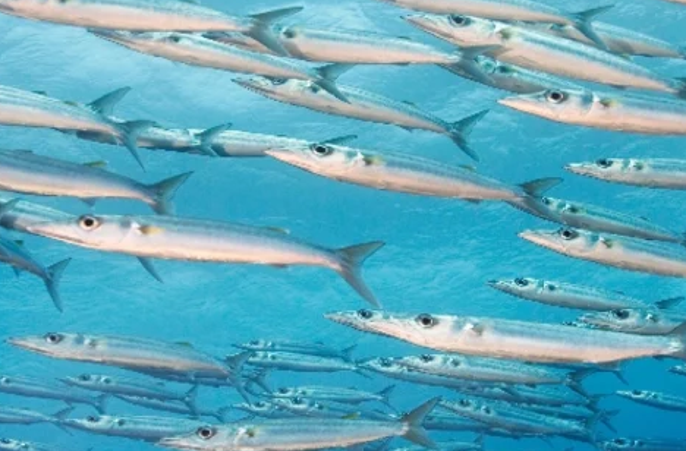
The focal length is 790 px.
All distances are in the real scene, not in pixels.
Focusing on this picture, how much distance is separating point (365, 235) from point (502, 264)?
544cm

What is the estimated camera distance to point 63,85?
1985 centimetres

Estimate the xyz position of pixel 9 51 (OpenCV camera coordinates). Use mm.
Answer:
(-7417, -3915, 18587)

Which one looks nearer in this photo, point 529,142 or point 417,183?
point 417,183

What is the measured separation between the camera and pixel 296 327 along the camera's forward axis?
35056 mm

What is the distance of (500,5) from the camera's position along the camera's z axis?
6.28 m

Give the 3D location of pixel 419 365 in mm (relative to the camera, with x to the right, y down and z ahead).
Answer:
(797, 1427, 8072)

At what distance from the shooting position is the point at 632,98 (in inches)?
215

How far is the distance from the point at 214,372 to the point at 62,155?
15.6m

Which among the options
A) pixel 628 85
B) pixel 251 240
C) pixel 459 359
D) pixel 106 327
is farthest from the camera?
pixel 106 327

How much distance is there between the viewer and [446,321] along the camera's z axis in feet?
18.7

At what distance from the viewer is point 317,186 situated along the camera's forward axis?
25073 millimetres

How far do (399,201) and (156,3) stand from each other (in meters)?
20.5

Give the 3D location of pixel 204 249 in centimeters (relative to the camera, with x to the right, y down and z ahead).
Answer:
(-87, 15, 521)

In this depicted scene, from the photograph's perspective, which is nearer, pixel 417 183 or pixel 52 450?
pixel 417 183

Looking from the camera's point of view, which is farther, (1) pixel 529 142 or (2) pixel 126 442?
(2) pixel 126 442

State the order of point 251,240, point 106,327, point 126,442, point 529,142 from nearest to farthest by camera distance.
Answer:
point 251,240 < point 529,142 < point 106,327 < point 126,442

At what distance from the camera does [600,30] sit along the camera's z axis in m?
6.78

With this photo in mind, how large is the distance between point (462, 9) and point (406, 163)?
61.2 inches

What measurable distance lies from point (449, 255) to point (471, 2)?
22.9m

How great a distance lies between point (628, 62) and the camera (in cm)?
606

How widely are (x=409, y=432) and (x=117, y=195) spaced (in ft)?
10.2

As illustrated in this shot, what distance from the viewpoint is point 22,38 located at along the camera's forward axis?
18.2 metres
